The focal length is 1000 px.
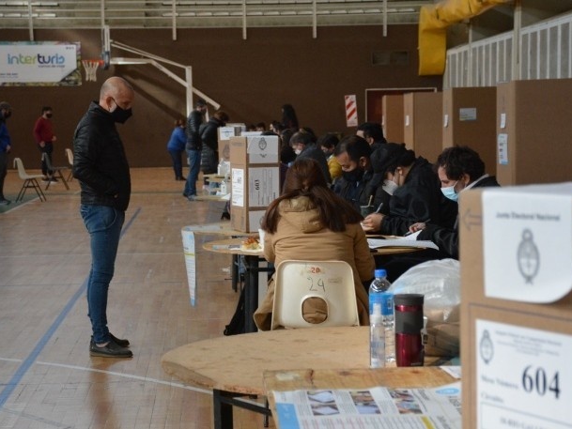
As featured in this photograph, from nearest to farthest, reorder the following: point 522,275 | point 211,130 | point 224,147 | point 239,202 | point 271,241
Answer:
point 522,275 < point 271,241 < point 239,202 < point 224,147 < point 211,130

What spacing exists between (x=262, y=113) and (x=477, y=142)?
482 inches

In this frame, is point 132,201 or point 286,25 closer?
point 132,201

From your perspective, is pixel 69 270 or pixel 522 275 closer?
pixel 522 275

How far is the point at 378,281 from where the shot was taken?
2.90 metres

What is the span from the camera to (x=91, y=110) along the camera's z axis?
526cm

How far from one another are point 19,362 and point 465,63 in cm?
1591

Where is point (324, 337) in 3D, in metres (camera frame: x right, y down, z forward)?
(0.10, 0.34, 2.74)

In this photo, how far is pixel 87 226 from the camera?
5.30 m

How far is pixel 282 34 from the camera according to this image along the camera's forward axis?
22165mm

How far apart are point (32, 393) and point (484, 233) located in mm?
3829

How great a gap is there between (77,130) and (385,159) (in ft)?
6.05

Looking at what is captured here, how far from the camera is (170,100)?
22.3 metres

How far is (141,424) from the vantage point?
419 centimetres

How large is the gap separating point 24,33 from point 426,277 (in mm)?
20640

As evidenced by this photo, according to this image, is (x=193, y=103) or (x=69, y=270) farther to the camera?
(x=193, y=103)

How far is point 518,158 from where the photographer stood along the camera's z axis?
8354 millimetres

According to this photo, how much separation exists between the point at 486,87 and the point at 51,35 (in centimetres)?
1353

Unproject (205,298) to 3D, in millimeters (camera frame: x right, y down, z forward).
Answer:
(-582, 602, 7200)

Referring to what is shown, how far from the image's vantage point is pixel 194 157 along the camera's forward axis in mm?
15245

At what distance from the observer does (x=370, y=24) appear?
22.2 metres

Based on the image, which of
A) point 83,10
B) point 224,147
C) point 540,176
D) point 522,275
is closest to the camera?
point 522,275

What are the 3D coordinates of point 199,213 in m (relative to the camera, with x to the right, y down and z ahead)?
(-1.12, -0.01, 12.96)
